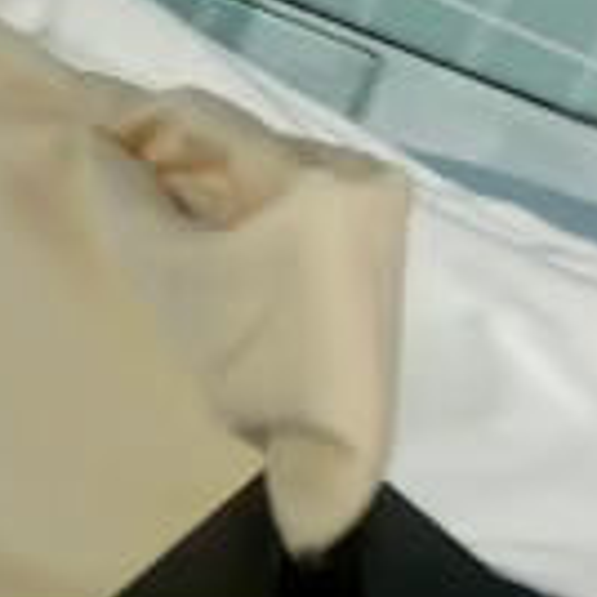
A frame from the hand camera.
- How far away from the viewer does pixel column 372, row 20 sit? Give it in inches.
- 18 in
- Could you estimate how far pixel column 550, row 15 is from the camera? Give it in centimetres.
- 46 cm
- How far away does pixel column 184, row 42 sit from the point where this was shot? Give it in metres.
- 0.44 m
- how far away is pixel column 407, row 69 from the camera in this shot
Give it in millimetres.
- 457 mm
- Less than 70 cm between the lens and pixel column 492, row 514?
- yes
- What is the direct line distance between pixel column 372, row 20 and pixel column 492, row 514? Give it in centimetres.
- 24 cm
